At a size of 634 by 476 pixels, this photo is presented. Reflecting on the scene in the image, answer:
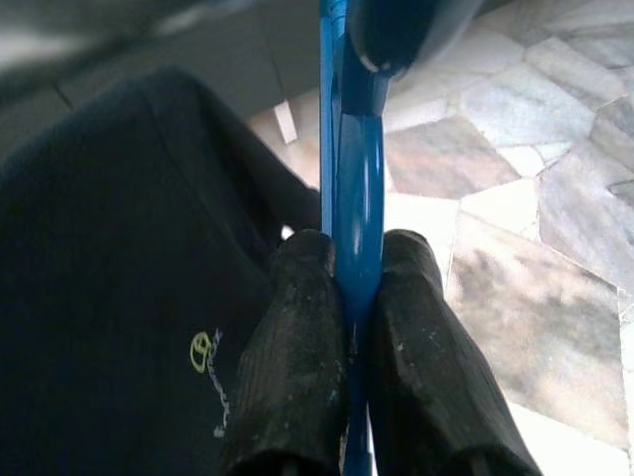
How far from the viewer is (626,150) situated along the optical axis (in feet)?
3.01

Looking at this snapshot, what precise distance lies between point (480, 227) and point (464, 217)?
0.04m

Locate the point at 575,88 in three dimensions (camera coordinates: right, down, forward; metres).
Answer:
(0.667, -0.384, 1.032)

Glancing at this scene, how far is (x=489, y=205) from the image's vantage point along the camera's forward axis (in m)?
0.92

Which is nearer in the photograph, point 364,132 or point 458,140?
point 364,132

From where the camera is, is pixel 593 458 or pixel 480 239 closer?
pixel 593 458

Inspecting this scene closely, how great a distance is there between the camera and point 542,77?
1071 mm

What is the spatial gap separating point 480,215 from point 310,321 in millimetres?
925

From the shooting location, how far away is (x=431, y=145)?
1029mm

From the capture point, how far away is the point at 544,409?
695mm

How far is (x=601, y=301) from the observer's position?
768 millimetres

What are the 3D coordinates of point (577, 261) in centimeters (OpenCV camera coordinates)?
(53.0, 4.9, 81.5)

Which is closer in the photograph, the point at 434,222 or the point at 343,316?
the point at 343,316

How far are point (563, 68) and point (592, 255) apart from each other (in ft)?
1.84

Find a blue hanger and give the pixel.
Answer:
(358,166)

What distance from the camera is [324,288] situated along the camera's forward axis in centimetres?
7.1

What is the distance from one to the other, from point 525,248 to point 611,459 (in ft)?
1.29

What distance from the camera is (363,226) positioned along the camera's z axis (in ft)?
0.24
